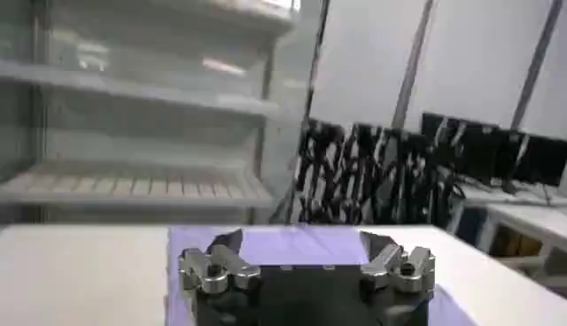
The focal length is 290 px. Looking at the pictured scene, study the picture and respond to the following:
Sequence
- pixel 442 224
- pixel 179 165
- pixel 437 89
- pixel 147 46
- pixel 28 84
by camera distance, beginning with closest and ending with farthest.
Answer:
pixel 28 84
pixel 147 46
pixel 179 165
pixel 442 224
pixel 437 89

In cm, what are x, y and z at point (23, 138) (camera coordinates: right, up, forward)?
(-95.5, 10.3, 106.3)

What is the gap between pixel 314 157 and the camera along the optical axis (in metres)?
1.400

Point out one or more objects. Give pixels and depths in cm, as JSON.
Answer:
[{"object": "shirt", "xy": [292, 247], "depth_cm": 70.9}]

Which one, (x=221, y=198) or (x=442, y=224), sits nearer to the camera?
(x=221, y=198)

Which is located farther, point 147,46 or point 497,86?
point 497,86

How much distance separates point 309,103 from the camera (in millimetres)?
1037

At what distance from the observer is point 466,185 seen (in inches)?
78.42

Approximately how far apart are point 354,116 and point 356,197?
64.1cm

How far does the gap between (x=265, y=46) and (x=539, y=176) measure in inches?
77.52

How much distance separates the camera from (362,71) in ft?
6.114

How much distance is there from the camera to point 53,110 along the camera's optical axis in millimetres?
1154

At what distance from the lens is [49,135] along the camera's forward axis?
3.833 feet

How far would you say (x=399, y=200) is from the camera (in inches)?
61.92

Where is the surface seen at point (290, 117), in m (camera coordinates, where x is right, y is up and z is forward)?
(0.023, 0.197, 1.167)

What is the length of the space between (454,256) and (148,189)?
103.1 cm

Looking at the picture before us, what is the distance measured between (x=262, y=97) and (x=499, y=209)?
52.41 inches

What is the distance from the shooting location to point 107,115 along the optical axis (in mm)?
1227
